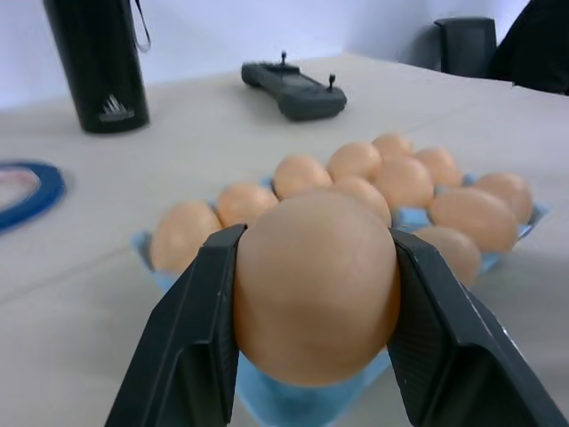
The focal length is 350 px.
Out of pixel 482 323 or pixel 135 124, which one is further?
pixel 135 124

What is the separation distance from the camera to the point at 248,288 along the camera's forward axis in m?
0.074

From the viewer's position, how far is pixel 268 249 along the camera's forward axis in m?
0.075

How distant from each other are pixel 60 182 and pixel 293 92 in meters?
0.280

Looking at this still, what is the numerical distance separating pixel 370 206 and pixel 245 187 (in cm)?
7.3

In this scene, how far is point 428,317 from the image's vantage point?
0.210 ft

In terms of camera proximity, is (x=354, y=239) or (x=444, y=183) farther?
(x=444, y=183)

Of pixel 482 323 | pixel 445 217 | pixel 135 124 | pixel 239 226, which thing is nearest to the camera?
pixel 482 323

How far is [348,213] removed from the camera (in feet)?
0.264

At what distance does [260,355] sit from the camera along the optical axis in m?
0.074

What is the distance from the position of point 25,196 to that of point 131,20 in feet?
0.763

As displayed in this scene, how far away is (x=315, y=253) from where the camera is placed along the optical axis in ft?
0.236

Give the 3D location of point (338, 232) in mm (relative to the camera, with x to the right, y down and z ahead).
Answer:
(11, 4, 75)

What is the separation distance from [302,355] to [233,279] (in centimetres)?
2.1

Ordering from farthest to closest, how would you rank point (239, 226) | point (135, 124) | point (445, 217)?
1. point (135, 124)
2. point (445, 217)
3. point (239, 226)

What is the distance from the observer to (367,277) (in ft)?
0.234

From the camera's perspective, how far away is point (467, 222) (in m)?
0.188

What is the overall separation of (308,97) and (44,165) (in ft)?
0.986

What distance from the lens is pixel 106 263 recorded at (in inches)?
8.95

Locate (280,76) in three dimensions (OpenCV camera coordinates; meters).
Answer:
(-0.006, -0.207, 0.521)

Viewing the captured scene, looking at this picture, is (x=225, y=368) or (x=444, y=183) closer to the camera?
(x=225, y=368)

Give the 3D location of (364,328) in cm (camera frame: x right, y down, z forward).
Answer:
(1.6, 2.3, 7.1)
